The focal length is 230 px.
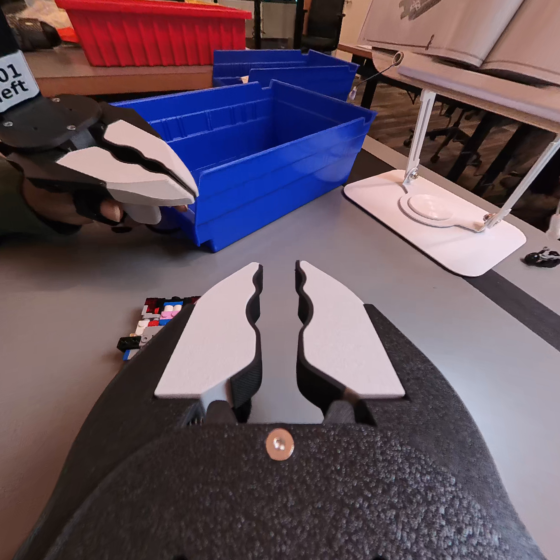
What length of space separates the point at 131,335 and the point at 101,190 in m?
0.112

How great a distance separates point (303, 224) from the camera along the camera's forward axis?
0.321 m

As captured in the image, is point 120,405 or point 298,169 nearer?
point 120,405

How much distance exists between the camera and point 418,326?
22.9cm

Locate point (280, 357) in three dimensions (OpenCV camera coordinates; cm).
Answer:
(0.0, 6.6, 20.1)

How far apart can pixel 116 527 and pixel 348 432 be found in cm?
4.5

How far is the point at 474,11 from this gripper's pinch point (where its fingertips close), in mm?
283

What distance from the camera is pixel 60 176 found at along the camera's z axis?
6.23 inches

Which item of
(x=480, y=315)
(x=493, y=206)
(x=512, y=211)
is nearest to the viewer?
(x=480, y=315)

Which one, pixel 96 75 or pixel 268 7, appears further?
pixel 268 7

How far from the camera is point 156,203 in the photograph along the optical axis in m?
0.172

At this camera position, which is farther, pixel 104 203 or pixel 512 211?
pixel 512 211

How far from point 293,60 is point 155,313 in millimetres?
795

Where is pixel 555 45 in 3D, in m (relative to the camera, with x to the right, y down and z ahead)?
(0.202, -0.172, 0.172)

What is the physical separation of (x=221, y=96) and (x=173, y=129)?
0.091 m

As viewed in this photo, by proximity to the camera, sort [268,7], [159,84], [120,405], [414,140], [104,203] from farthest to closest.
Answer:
[268,7] → [159,84] → [414,140] → [104,203] → [120,405]

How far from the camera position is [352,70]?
0.549 metres

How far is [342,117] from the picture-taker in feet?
1.160

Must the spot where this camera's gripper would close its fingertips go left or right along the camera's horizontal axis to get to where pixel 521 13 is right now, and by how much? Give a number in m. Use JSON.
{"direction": "right", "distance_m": 0.193}

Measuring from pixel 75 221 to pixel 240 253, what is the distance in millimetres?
165

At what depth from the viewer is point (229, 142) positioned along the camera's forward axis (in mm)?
406

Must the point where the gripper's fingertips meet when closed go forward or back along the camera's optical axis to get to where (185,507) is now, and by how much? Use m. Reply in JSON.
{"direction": "back", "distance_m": 0.103}

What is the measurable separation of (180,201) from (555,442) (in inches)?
12.88

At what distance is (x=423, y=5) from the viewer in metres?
0.236

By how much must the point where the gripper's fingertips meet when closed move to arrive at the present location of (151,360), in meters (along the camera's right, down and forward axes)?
(-0.039, 0.033, -0.072)

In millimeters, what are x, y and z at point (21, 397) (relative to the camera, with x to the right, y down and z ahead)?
(-188, 86, 171)

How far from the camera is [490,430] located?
6.89 inches
